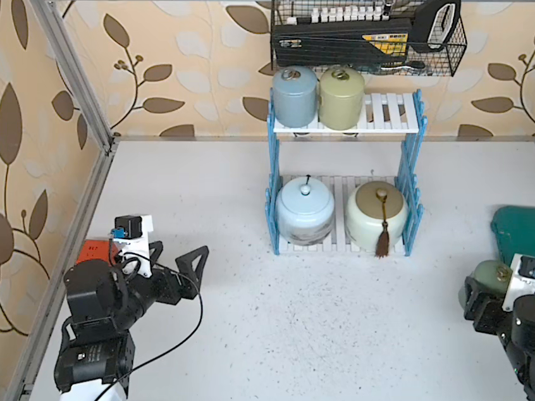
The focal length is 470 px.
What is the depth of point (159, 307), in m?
0.70
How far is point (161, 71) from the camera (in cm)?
110.3
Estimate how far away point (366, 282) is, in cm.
97.7
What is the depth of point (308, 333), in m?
0.90
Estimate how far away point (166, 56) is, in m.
1.07
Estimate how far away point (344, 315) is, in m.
0.93
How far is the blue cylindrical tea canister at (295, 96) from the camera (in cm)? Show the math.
Edge pixels: (295, 65), (295, 128)
True size: about 12.0 cm
Size in the image = 128 - 65 = 63 px
Depth = focal length * true size / size in the image = 470 * 12.0 / 63 = 89.5 cm
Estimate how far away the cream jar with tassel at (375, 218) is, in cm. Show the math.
Edge pixels: (375, 179), (375, 257)
True size: about 16.2 cm
Size in the image = 257 - 179 = 78 px
Depth = focal length * true size / size in the image = 470 * 16.2 / 78 = 97.6 cm
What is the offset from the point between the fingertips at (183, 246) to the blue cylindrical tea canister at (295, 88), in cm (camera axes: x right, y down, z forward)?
18.8, -27.3, 2.8
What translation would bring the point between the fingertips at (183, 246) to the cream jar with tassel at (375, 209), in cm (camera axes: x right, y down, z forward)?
34.9, -5.5, 15.2
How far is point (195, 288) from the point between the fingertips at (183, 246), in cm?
10.0
